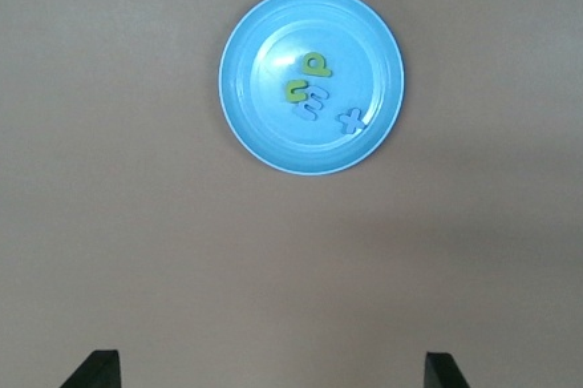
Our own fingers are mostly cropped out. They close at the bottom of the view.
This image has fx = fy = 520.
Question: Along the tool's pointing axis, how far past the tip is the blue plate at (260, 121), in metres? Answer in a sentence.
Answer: The axial distance from the jaws to the blue plate at (260, 121) is 0.427 metres.

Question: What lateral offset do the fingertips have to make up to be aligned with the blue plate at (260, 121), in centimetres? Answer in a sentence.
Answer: For the fingers to line up with the blue plate at (260, 121), the hand should shift 3.9 centimetres to the left.

